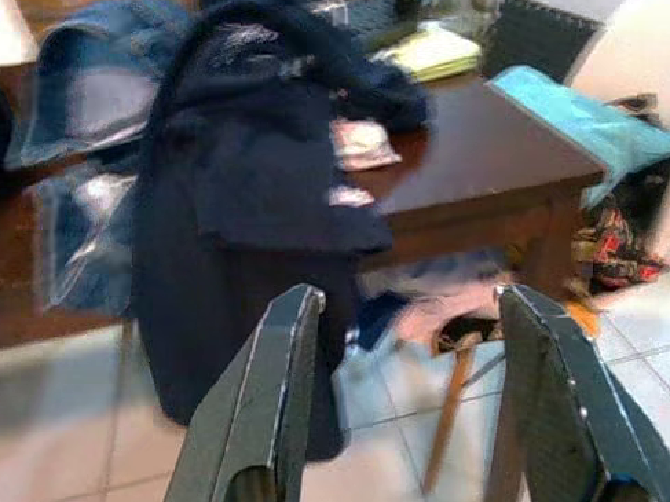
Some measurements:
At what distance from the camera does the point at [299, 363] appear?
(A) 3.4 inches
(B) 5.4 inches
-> (A)
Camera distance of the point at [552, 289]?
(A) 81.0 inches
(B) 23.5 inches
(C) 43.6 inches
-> (B)
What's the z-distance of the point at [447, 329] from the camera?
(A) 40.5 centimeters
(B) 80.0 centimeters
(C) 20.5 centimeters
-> (B)
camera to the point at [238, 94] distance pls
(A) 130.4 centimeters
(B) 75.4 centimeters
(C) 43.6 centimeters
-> (C)
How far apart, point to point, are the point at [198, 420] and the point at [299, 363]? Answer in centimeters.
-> 1.7 centimeters
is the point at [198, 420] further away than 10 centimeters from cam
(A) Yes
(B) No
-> (B)
